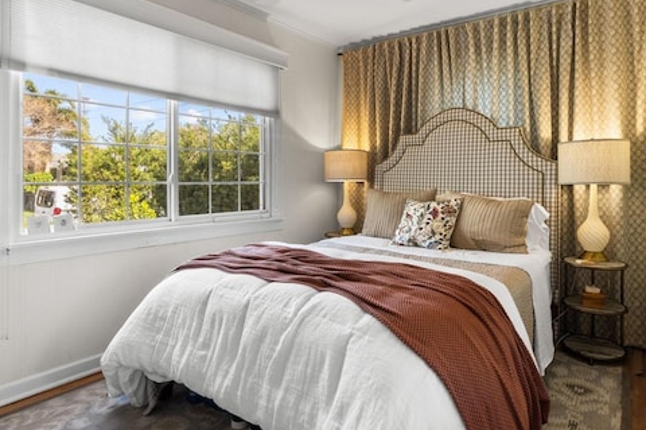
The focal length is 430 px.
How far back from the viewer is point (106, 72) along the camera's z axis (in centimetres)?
273

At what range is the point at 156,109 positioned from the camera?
3.14 metres

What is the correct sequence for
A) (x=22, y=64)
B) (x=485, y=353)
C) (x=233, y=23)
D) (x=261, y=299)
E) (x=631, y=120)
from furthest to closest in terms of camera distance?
1. (x=233, y=23)
2. (x=631, y=120)
3. (x=22, y=64)
4. (x=261, y=299)
5. (x=485, y=353)

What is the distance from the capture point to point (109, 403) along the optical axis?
2400 millimetres

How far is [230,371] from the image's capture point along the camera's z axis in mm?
1797

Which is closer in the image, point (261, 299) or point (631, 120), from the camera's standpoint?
point (261, 299)

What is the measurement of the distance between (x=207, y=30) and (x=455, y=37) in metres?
2.09

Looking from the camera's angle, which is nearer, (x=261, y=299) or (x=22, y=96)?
(x=261, y=299)

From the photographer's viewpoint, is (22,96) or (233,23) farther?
(233,23)

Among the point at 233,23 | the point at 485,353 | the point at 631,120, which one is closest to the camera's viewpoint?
the point at 485,353

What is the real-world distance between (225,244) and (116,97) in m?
1.34

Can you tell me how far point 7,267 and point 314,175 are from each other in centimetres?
257

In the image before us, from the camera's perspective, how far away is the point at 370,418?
1.30 meters

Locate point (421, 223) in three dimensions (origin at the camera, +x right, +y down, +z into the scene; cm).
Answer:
(72, 5, 303)

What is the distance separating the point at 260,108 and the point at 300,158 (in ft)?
2.20

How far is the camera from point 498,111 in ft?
11.2

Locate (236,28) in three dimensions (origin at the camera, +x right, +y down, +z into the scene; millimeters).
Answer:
(-706, -1530, 3476)

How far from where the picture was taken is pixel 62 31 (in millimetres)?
2522

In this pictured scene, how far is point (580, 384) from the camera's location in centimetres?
238

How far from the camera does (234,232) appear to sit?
3.61m

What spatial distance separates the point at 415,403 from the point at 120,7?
2.84 metres

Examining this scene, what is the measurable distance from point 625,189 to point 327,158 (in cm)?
246

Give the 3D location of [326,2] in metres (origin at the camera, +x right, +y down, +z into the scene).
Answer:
(0.03, -1.73, 3.38)
